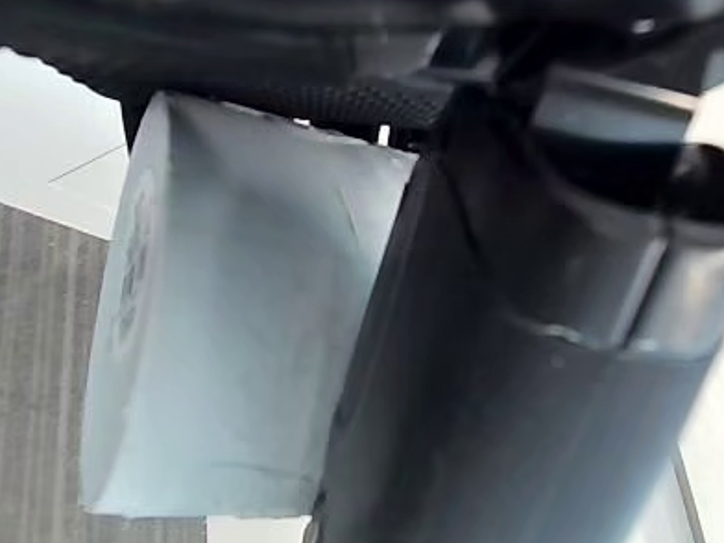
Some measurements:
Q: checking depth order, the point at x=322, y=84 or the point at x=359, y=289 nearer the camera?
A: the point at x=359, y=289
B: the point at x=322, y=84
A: B
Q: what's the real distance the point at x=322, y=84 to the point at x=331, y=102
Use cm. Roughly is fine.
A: 2 cm
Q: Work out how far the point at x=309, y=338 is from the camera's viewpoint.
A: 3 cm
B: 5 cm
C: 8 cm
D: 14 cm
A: C
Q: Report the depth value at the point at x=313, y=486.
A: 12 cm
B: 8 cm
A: B
